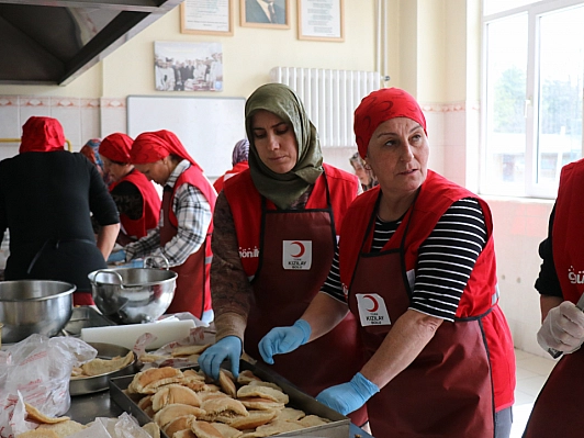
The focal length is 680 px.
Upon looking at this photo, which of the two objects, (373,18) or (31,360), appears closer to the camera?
(31,360)

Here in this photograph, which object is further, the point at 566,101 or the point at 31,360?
the point at 566,101

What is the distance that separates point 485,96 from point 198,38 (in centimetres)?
269

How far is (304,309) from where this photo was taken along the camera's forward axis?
6.99 feet

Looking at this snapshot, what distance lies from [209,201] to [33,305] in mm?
1529

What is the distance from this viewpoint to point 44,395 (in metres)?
1.49

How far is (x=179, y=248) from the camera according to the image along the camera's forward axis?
328 centimetres

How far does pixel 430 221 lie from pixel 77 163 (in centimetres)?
186

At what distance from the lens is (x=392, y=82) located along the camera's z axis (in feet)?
21.7

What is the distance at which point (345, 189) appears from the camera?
2.22 m

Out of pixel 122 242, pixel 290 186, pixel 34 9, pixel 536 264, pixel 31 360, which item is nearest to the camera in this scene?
pixel 31 360

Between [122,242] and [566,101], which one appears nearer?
[122,242]

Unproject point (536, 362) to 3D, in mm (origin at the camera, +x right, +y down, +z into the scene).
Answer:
(1885, 1110, 5261)

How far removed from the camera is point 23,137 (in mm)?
3212

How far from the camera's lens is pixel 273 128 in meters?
2.11

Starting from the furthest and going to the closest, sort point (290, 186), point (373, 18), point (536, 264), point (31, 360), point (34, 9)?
1. point (373, 18)
2. point (536, 264)
3. point (34, 9)
4. point (290, 186)
5. point (31, 360)

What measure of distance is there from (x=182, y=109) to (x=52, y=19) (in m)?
2.74

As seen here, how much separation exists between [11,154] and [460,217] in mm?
4612

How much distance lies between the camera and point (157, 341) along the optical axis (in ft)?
6.99

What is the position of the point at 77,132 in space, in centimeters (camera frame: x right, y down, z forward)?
(-178, -72, 557)

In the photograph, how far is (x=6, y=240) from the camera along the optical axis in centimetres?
454

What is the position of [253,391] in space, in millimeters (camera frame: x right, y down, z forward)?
(-90, 398, 1559)

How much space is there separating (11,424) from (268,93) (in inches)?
46.8
